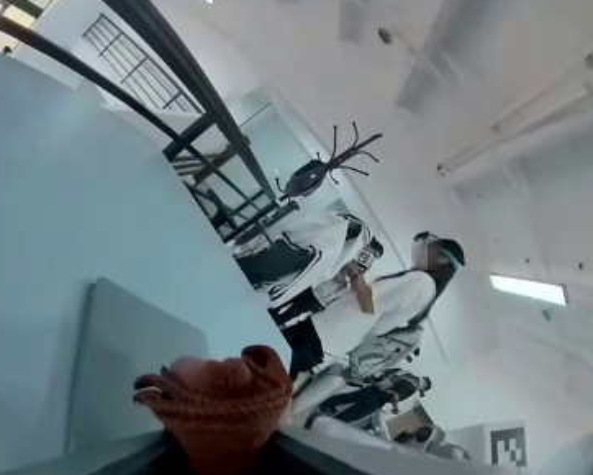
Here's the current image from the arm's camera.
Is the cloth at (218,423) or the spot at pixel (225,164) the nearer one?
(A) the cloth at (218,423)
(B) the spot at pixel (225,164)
A
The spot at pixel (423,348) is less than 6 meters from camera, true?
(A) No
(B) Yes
B
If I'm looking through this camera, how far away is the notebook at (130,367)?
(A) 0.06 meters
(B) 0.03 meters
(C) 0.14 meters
C
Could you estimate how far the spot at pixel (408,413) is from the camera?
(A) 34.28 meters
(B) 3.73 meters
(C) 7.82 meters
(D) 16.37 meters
B
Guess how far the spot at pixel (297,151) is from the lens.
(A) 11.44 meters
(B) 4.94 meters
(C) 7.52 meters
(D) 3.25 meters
B
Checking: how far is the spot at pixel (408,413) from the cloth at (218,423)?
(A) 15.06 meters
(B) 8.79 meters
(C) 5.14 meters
C
